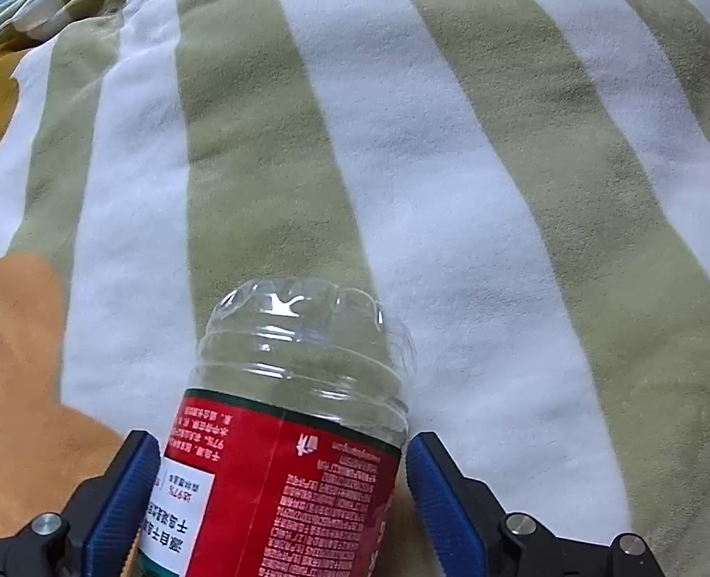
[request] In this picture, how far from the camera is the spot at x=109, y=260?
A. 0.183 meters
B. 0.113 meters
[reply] A
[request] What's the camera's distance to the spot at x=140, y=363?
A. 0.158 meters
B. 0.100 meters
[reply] A
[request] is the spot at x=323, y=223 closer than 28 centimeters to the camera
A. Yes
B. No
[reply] A
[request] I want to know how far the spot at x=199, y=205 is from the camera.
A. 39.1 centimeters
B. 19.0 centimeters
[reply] B
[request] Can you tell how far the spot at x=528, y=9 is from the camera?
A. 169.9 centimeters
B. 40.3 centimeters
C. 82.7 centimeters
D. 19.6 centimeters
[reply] D
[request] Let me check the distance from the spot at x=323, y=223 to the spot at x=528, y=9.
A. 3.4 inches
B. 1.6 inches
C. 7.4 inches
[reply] C
